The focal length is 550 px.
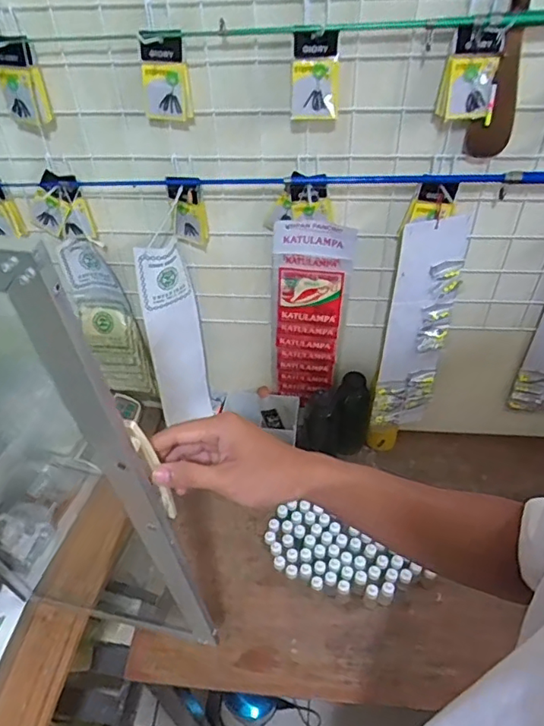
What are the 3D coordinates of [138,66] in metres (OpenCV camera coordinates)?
(-0.154, -0.342, 0.635)

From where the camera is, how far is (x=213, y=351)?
3.229 feet

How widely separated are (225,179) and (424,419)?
0.56 metres

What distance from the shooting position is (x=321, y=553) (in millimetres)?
892

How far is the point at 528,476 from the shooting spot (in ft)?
3.35

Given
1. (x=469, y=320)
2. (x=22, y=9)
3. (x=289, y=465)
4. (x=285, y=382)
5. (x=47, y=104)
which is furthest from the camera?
(x=285, y=382)

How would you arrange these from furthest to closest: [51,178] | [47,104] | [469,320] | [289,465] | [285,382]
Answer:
[285,382]
[469,320]
[51,178]
[47,104]
[289,465]

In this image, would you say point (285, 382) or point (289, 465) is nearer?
point (289, 465)

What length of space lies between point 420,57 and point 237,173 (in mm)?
260

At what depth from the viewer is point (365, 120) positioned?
66.5 centimetres

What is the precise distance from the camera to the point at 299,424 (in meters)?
1.09

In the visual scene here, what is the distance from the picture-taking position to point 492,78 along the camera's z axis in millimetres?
606

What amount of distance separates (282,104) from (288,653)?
765mm

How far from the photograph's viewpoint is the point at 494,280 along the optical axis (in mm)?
811

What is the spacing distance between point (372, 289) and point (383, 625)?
1.689ft

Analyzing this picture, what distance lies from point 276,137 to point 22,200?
1.252 feet

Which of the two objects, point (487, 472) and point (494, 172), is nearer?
point (494, 172)

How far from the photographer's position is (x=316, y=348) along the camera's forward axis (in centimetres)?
91.3

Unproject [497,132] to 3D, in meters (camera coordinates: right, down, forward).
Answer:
(0.262, -0.268, 0.646)

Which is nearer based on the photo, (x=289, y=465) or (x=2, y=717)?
(x=289, y=465)

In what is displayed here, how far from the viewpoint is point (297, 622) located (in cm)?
86.2

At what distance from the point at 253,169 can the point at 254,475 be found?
17.54 inches

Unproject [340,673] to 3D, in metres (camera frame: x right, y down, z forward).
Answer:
(0.101, 0.457, 0.803)
